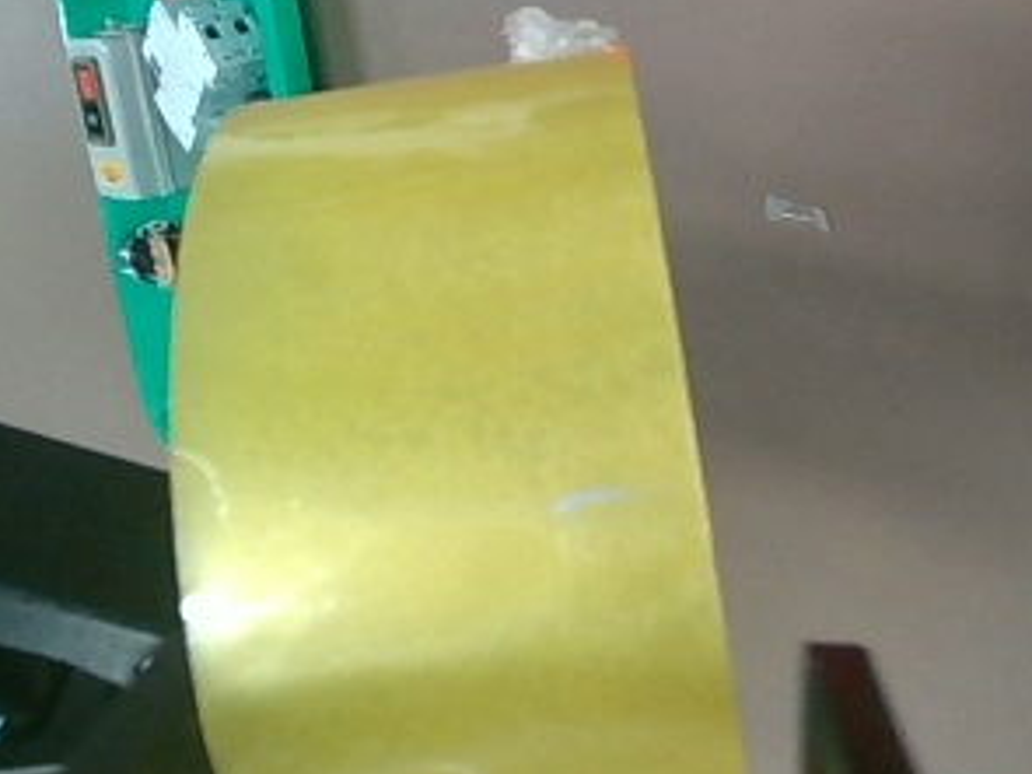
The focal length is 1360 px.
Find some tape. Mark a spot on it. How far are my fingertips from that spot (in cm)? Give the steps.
Where the fingertips would meet: pixel (521, 702), depth ≈ 16.4 cm
Tape: pixel (442, 527), depth ≈ 12.6 cm
Ahead = object depth - fingertip depth = 12.6 - 16.4 = -3.8 cm
Right of the fingertips ≈ -0.5 cm
Down from the fingertips ≈ -3.0 cm
Total distance = sqrt(ahead^2 + right^2 + down^2) = sqrt((-3.8)^2 + (-0.5)^2 + (-3.0)^2) = 4.9 cm
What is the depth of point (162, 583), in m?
0.216
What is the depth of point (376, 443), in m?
0.128
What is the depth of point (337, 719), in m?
0.125
